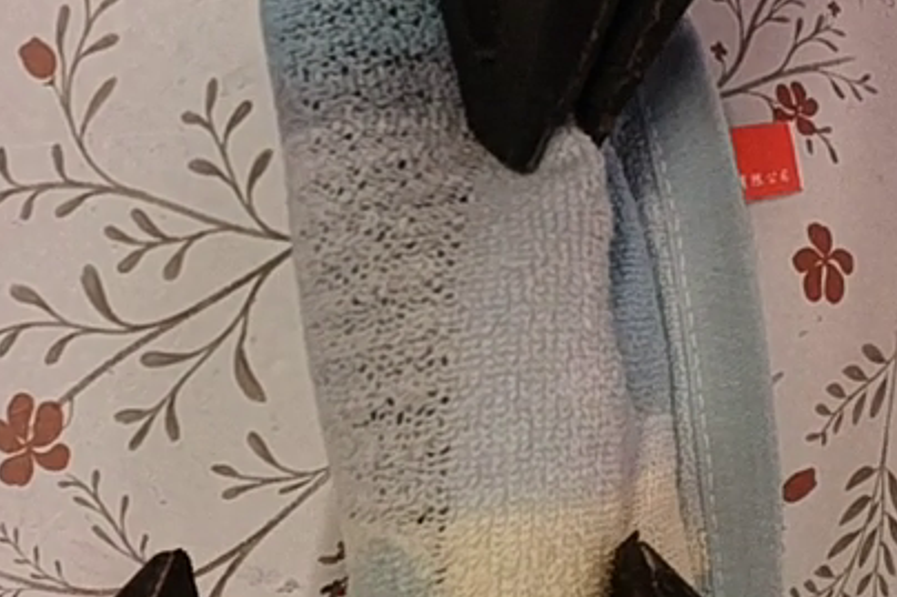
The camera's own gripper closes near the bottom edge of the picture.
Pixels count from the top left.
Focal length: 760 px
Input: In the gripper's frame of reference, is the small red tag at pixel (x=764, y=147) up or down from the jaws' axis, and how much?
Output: up 0.033 meters
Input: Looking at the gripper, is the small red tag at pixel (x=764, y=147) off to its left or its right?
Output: right
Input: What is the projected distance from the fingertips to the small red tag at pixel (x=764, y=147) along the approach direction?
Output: 0.079 meters
